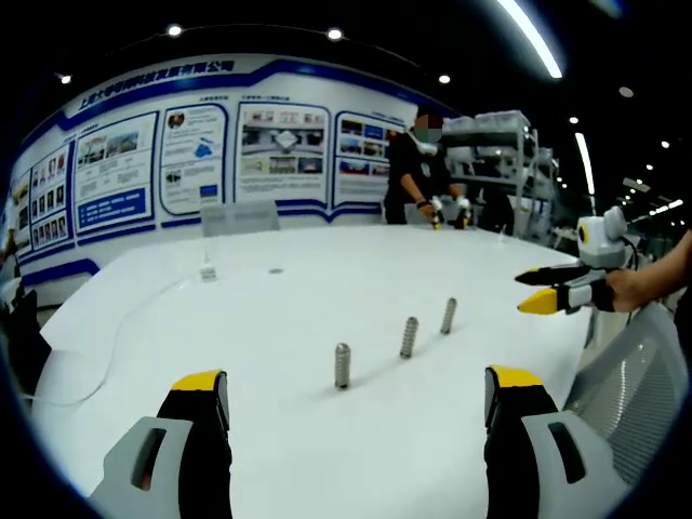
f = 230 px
Q: Which object lies further away from the lens, the surface at <402, 413> or the surface at <380, 191>?
A: In this photo, of the surface at <402, 413> and the surface at <380, 191>, the more distant one is the surface at <380, 191>.
Q: How far does the camera sit from the surface at <443, 384>?
A: The distance from the camera to the surface at <443, 384> comes out to 22.5 cm.
Q: Which has the larger distance to the camera, the surface at <202, 343> or the surface at <275, 171>?
A: Comparing how far the surface at <202, 343> and the surface at <275, 171> are from the camera, the farther is the surface at <275, 171>.
